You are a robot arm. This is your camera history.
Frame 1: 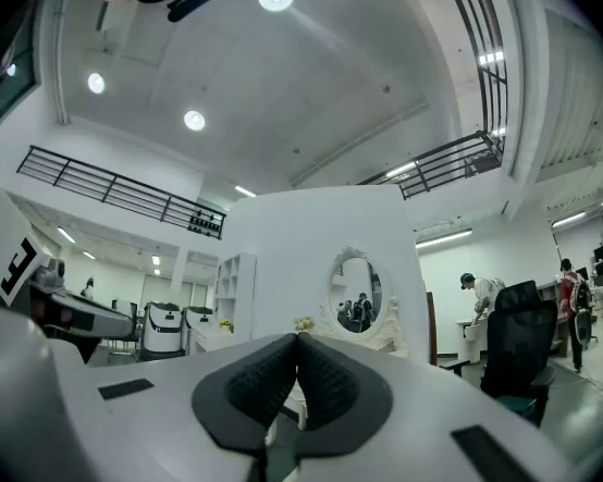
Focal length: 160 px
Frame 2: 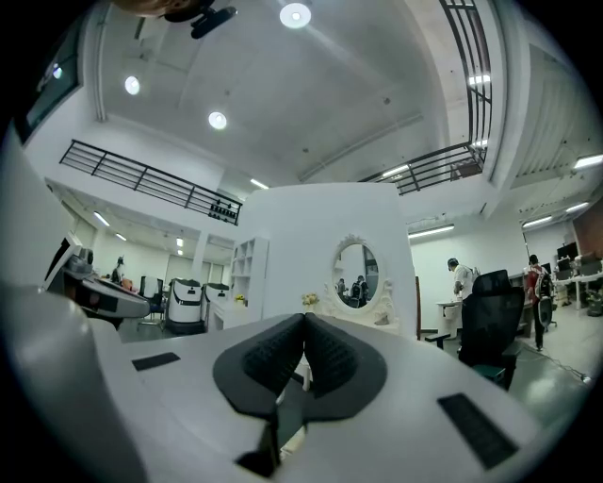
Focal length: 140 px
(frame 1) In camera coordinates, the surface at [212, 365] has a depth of 6 centimeters.
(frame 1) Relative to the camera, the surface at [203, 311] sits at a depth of 269 centimeters.
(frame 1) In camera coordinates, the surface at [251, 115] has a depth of 383 centimeters.
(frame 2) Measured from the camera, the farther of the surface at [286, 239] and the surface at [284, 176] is the surface at [284, 176].
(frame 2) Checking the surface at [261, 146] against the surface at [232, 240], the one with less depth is the surface at [232, 240].
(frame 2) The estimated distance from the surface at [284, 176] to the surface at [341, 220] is 533 centimeters.
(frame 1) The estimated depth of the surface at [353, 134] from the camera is 463 centimeters.
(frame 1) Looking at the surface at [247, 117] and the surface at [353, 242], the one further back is the surface at [247, 117].
